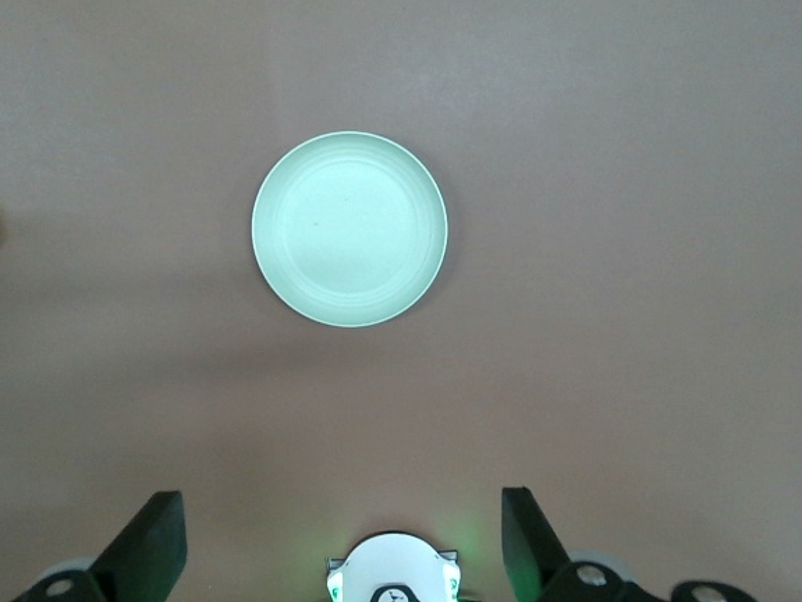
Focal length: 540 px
1. Can the hand, opened 400 mm, get around the plate @ (350,215)? (Y/N)
Y
